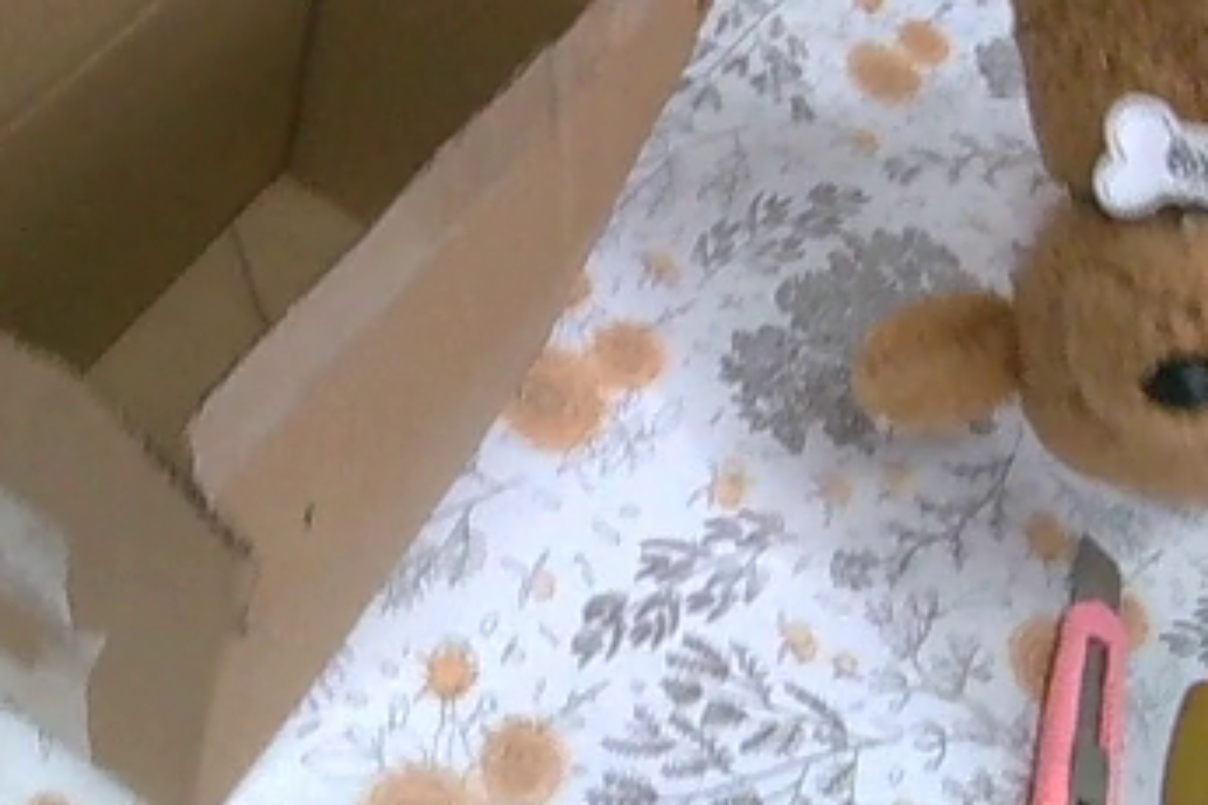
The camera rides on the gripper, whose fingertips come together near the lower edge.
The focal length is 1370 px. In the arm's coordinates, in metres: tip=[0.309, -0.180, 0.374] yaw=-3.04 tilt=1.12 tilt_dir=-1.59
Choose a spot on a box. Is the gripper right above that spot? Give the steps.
Box: pixel (183, 232)
Where the gripper would land: below the picture
Offset right in the picture: about -0.026 m
Offset up in the picture: about 0.286 m
Picture right, in the arm's axes = (cos(yaw), sin(yaw)) = (cos(-3.04), sin(-3.04)) = (-0.995, -0.101)
Picture up, in the arm's axes = (-sin(yaw), cos(yaw)) = (0.101, -0.995)
Move = offset right * picture right + offset up * picture up = -0.026 * (-0.995, -0.101) + 0.286 * (0.101, -0.995) = (0.055, -0.282) m
New position = tip + move = (0.309, -0.180) + (0.055, -0.282) = (0.364, -0.462) m
Length of the move = sqrt(0.055^2 + (-0.282)^2) = 0.287 m
Lined up (within 0.02 m)? 0.287 >= 0.02, so no
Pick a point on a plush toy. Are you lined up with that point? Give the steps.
Plush toy: pixel (1192, 320)
Where the gripper would land: below the picture
Offset right in the picture: about 0.268 m
Offset up in the picture: about 0.201 m
Picture right, in the arm's axes = (cos(yaw), sin(yaw)) = (cos(-3.04), sin(-3.04)) = (-0.995, -0.101)
Picture up, in the arm's axes = (-sin(yaw), cos(yaw)) = (0.101, -0.995)
Move = offset right * picture right + offset up * picture up = 0.268 * (-0.995, -0.101) + 0.201 * (0.101, -0.995) = (-0.246, -0.227) m
New position = tip + move = (0.309, -0.180) + (-0.246, -0.227) = (0.063, -0.407) m
Length of the move = sqrt((-0.246)^2 + (-0.227)^2) = 0.335 m
Lined up (within 0.02 m)? 0.335 >= 0.02, so no
